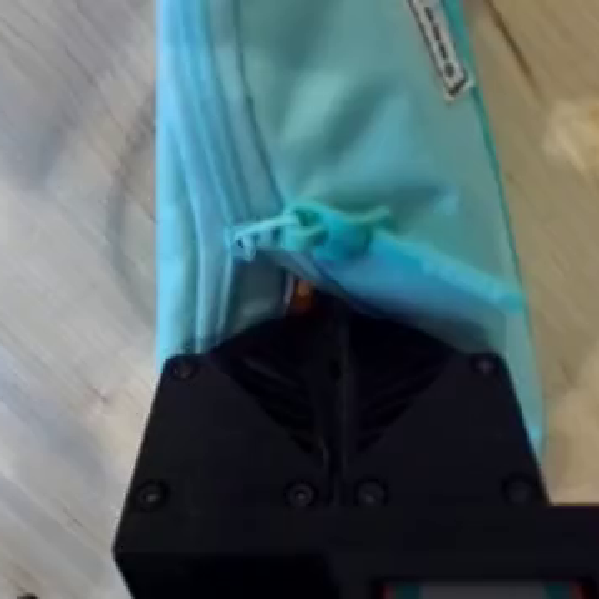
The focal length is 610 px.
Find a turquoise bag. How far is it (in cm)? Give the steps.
Pixel: (328, 175)
Edge pixels: (158, 223), (506, 223)
Size in pixels = 506 - 158 = 348 px
Physical size ≈ 9.7 cm
Depth = focal length * physical size / size in pixels = 610 * 9.7 / 348 = 17.0 cm
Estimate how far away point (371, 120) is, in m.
0.161
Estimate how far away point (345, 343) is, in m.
0.158
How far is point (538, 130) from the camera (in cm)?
20.5
